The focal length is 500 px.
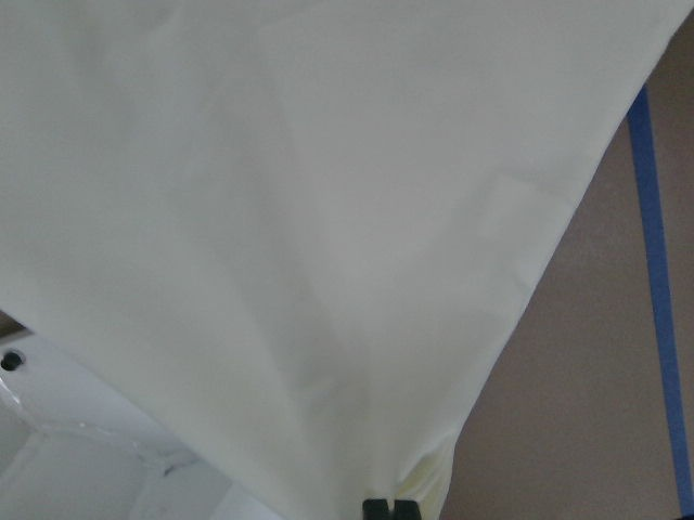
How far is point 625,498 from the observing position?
0.36 m

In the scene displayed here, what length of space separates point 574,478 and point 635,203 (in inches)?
8.20

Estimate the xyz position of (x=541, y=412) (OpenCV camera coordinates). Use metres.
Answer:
(0.124, 0.099, 0.321)

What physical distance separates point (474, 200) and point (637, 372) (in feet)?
0.55

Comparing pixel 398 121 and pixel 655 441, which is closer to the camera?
pixel 398 121

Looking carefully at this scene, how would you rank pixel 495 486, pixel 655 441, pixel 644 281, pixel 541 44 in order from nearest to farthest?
pixel 541 44 < pixel 644 281 < pixel 655 441 < pixel 495 486

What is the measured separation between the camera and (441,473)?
16.2 cm

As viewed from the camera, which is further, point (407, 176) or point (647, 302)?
point (647, 302)

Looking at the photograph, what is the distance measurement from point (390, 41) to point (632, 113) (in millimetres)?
115

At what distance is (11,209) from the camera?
23.5 centimetres

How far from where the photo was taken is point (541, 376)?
1.007 feet

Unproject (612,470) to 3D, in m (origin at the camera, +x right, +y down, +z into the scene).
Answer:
(0.182, 0.147, 0.345)

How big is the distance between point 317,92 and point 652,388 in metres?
0.27

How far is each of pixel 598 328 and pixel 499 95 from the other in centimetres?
15.0

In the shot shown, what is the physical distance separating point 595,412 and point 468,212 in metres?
0.18

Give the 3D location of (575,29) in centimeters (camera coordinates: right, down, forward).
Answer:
(9.9, -10.0, 21.8)

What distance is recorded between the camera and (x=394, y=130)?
0.23m

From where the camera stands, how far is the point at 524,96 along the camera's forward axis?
0.745 feet

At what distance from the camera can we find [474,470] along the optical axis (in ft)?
1.15

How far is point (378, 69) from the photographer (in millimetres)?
226

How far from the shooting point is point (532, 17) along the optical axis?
217 mm

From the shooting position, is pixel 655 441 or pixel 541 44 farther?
pixel 655 441

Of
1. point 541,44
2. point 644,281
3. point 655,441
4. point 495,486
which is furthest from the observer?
point 495,486
